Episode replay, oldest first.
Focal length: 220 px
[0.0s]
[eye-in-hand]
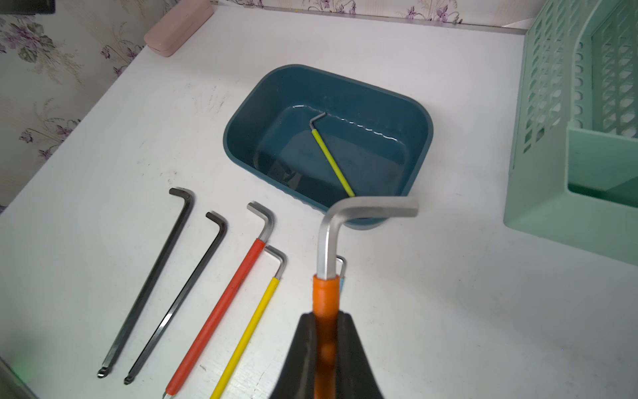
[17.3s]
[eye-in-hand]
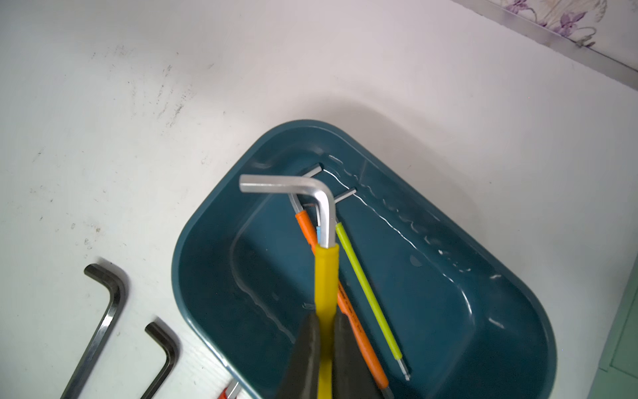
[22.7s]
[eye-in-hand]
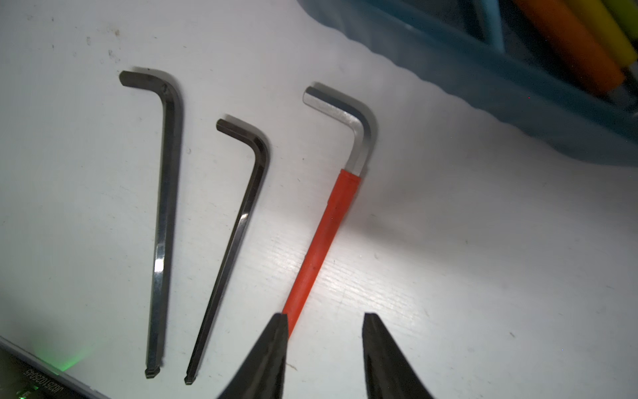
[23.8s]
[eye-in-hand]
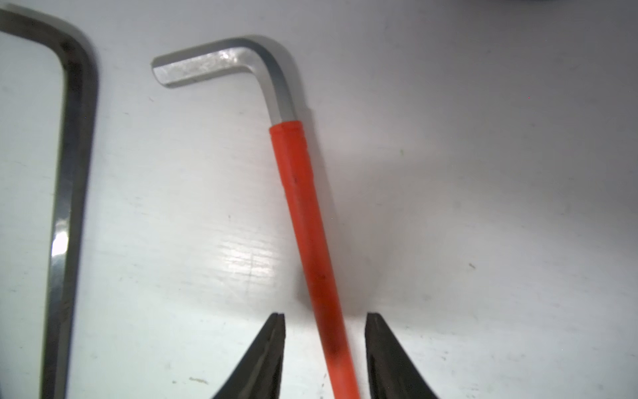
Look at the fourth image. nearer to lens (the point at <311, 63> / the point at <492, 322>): the point at <311, 63>
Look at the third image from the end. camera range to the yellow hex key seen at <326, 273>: 84 millimeters
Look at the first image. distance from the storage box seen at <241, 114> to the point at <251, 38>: 266 millimeters
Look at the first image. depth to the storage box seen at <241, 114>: 313 millimeters
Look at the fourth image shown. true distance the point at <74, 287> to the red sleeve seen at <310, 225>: 123 millimeters
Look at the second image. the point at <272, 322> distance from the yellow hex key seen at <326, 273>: 150 millimeters
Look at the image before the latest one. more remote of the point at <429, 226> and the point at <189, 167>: the point at <189, 167>
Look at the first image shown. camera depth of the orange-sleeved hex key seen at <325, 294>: 85 millimeters
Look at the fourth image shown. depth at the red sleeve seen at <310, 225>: 93 millimeters
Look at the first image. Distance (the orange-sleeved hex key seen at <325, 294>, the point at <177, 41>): 639 millimeters
